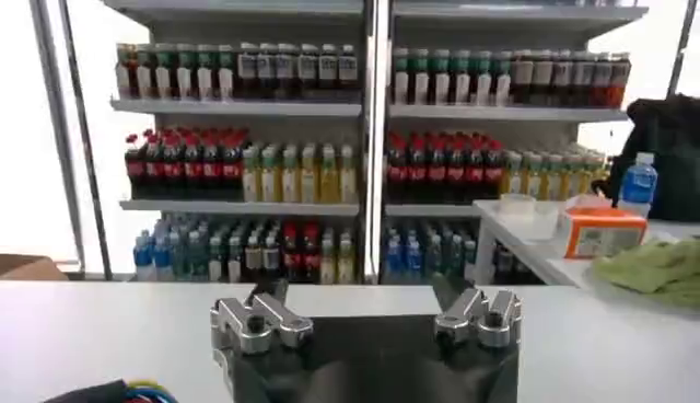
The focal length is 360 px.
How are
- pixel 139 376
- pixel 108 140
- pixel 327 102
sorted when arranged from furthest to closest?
pixel 108 140 > pixel 327 102 > pixel 139 376

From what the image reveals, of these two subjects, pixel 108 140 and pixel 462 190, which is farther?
pixel 108 140

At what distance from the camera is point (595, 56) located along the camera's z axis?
1.28m

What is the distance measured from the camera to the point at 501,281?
1432 millimetres

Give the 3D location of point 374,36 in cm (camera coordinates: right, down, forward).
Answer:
(6.3, -52.6, 110.9)

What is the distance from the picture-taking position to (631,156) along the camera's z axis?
1.08 meters

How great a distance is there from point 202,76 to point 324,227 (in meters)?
0.73

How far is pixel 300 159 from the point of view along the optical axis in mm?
1366

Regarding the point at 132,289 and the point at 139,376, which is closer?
the point at 139,376

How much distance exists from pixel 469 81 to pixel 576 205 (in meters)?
0.68

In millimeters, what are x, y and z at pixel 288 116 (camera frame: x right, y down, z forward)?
(-295, -409, 1618)

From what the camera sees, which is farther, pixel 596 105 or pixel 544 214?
pixel 596 105

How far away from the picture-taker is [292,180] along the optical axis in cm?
133.9

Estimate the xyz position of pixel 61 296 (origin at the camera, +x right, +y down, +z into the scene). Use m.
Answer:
(-0.456, 0.137, 0.557)

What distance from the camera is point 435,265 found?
141.1 centimetres

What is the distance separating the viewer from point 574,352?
1.521 ft

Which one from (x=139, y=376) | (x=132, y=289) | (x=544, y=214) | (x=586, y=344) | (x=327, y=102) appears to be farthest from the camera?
(x=327, y=102)

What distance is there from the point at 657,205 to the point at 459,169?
592mm

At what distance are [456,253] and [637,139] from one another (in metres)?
0.68

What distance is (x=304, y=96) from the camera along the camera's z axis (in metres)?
1.32

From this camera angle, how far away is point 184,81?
1274mm

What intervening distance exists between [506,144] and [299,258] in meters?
1.06

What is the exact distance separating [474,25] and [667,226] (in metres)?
0.95
